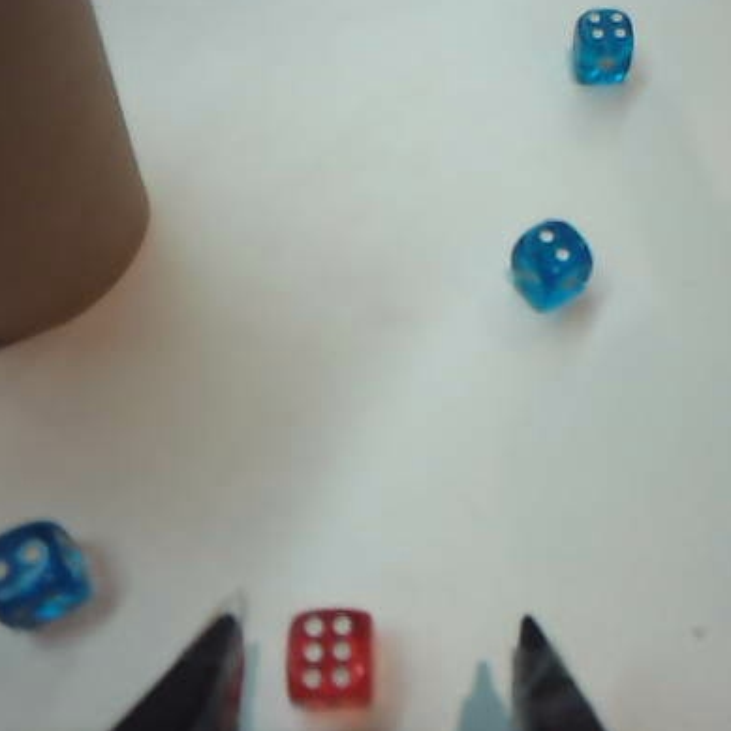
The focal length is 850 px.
(1) I'm curious how wide the red die located at 331,643 is.
Solution: 0.012 m
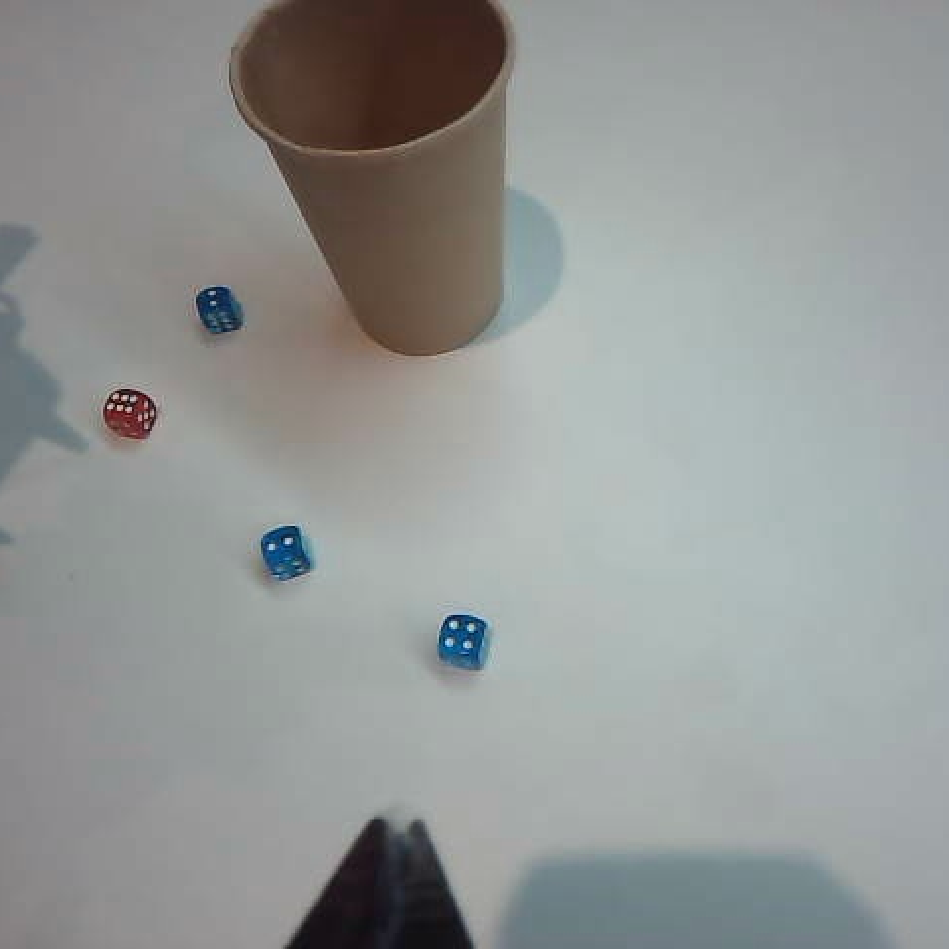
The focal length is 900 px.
(2) I'm curious how wide the blue die located at 465,633 is.
Solution: 0.013 m
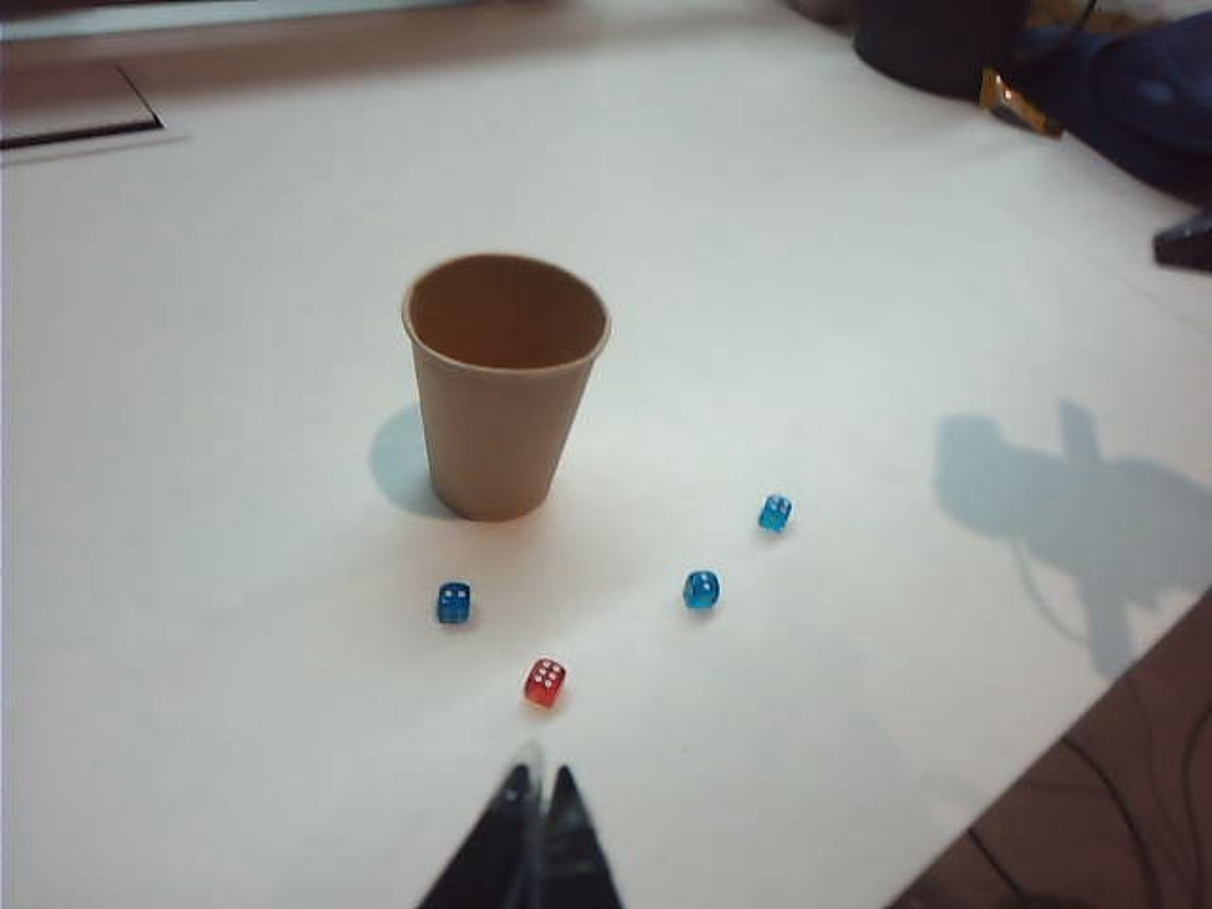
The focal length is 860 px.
(3) I'm curious how wide the cup located at 506,330 is.
Solution: 0.064 m
